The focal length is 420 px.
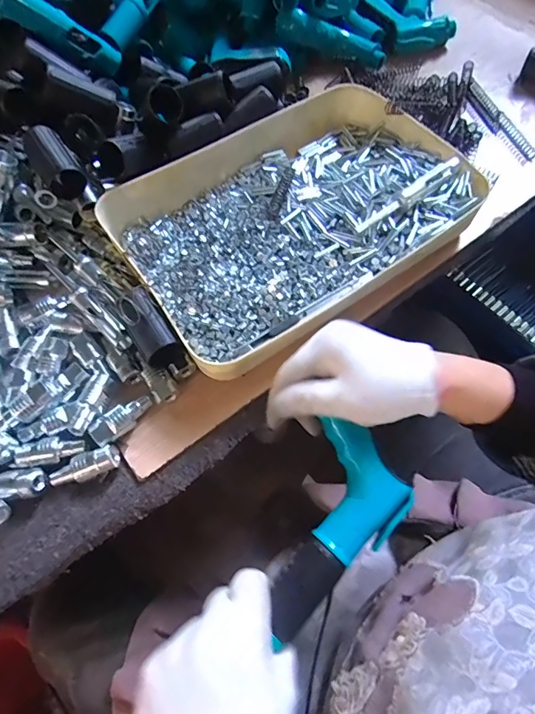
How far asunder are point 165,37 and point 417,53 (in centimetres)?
33.7

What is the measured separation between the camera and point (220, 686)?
239mm

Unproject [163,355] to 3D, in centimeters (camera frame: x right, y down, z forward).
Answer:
(-8.2, -0.1, 33.6)

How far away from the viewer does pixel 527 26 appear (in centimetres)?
59.7

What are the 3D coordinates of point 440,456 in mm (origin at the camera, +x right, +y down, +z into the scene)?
(201, 116, 495)

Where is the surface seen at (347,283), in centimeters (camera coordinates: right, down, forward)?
(6.8, -6.3, 36.2)

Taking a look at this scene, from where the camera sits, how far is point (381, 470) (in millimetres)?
300

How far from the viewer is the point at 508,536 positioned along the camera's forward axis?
0.262 metres

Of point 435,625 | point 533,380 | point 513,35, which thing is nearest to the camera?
point 435,625

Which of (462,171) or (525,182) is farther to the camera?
(525,182)

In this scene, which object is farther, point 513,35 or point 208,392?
point 513,35

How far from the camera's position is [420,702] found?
0.194 meters

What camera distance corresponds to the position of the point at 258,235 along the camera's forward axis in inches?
16.36

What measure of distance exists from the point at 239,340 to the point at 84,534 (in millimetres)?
189

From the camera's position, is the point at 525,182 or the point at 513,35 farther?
the point at 513,35

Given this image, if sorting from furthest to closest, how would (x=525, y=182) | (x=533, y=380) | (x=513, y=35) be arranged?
(x=513, y=35) → (x=525, y=182) → (x=533, y=380)

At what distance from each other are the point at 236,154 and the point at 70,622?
1.672ft

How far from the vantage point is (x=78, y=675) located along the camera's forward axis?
1.363 ft

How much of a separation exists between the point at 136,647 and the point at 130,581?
0.388ft

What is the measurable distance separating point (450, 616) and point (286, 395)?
159 mm

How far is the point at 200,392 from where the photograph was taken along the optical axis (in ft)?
1.197

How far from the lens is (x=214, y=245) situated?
16.57 inches

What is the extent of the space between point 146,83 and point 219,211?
7.84 inches
